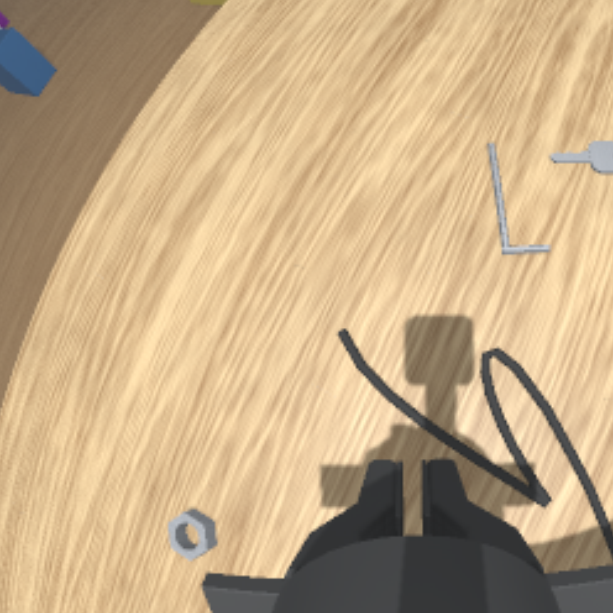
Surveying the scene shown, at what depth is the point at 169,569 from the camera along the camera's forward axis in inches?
10.37

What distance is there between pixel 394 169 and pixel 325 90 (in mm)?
86

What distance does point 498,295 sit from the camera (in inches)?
9.68

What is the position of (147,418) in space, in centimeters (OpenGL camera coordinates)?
(-10.4, -6.8, -29.1)

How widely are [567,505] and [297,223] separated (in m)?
0.225

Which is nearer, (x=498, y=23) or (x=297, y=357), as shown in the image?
(x=297, y=357)

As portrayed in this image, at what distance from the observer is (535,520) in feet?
0.691

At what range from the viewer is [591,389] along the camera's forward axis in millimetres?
218

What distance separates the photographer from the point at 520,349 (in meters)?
0.235

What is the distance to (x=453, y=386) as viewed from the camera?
0.241m

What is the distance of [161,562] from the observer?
0.873 ft

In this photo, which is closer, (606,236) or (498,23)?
(606,236)

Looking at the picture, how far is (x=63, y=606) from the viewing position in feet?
0.925

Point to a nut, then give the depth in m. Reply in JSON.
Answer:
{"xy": [186, 542], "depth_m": 0.259}

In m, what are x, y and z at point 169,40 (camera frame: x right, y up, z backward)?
(-0.486, 0.859, -1.371)

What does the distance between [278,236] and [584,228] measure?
18.4cm

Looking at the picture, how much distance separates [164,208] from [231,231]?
0.199ft

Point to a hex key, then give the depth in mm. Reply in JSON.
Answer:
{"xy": [503, 213], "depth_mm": 252}
